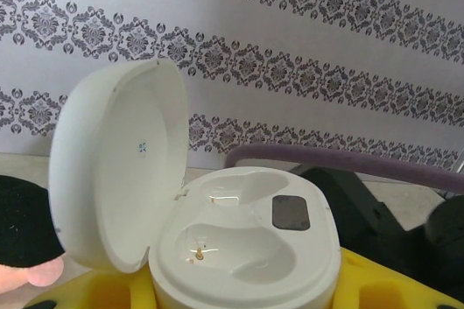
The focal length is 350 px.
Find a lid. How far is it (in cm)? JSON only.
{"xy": [120, 144], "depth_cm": 7.8}
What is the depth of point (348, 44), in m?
0.617
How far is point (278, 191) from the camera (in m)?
0.090
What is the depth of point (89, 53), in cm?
49.1
